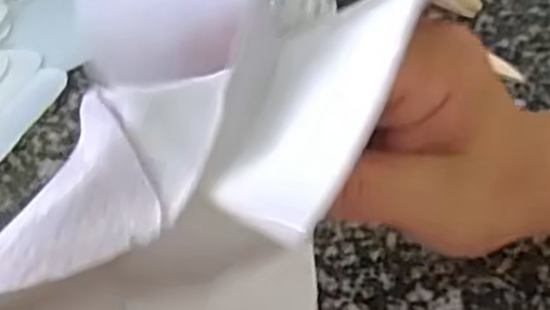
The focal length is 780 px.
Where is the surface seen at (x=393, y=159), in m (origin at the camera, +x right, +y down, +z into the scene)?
(0.031, 0.001, 0.214)

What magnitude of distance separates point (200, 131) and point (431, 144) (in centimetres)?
7.2

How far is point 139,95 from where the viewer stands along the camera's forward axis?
166 millimetres

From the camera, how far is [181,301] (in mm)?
198

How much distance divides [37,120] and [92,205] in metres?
0.19

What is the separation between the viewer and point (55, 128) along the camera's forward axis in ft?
1.13

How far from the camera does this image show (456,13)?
0.37m

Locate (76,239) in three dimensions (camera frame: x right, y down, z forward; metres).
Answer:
(-0.043, 0.018, 0.168)

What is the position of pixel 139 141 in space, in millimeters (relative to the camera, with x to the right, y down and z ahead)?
(-29, -3, 165)

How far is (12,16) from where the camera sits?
36.3cm

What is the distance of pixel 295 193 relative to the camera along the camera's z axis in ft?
0.55

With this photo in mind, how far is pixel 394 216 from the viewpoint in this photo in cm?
21.6

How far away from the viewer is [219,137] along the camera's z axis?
0.17 m

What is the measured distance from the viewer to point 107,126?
0.535 feet

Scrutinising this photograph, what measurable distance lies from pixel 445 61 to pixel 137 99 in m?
0.08
